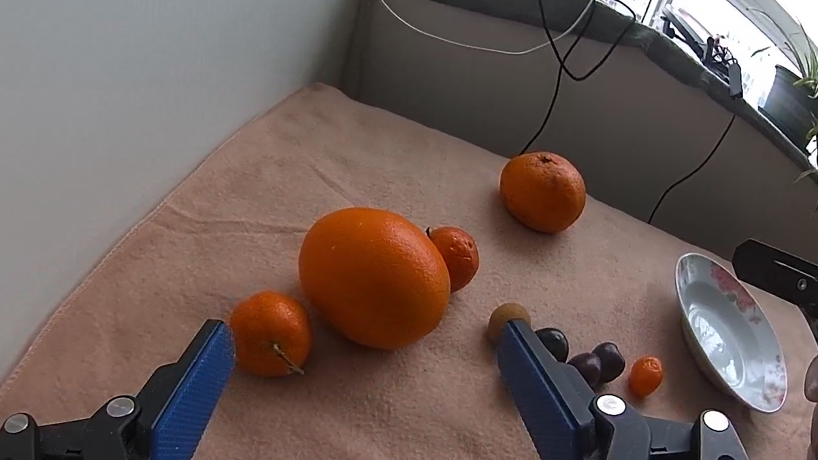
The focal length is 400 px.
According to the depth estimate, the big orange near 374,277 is 6.8 inches from the camera.
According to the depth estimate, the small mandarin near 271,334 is 6.2 inches from the camera.
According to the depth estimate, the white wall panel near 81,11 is 4.3 inches from the camera.
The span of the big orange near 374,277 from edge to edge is 2.9 inches.
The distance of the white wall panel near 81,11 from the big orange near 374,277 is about 6.5 inches.
